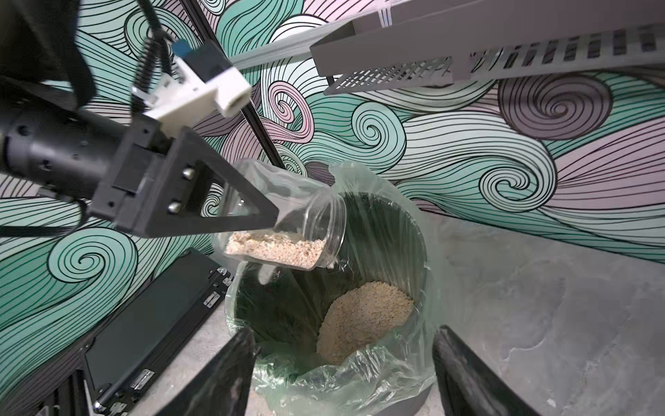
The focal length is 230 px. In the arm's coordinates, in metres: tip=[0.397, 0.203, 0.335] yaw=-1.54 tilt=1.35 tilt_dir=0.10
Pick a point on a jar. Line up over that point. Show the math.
Jar: pixel (301, 244)
Going straight down, the gripper lands at: (384, 410)
Error right in the image: about -0.047 m
Error up in the image: about 0.094 m
Image right, in the arm's axes = (cos(yaw), sin(yaw)) = (cos(-1.54), sin(-1.54)) = (0.031, -1.000)
Image up, in the arm's axes = (-sin(yaw), cos(yaw)) = (1.000, 0.031)
Move = error right * image right + error up * image up = -0.047 * (0.031, -1.000) + 0.094 * (1.000, 0.031) = (0.093, 0.050) m
New position = tip + move = (0.397, 0.203) + (0.093, 0.050) = (0.490, 0.253) m
Distance to move = sqrt(0.093^2 + 0.050^2) = 0.106 m
Already lined up (within 0.02 m)? 0.106 >= 0.02, so no
